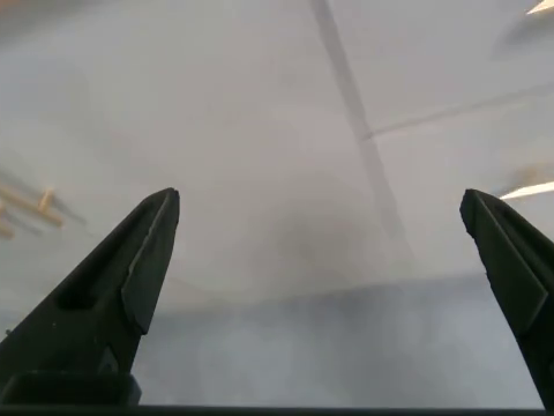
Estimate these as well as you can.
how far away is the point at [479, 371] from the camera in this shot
Approximately 0.647 m
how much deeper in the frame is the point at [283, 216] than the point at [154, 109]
Approximately 0.162 m
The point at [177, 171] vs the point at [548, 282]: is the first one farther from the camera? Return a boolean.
True
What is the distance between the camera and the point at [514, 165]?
Approximately 0.372 m
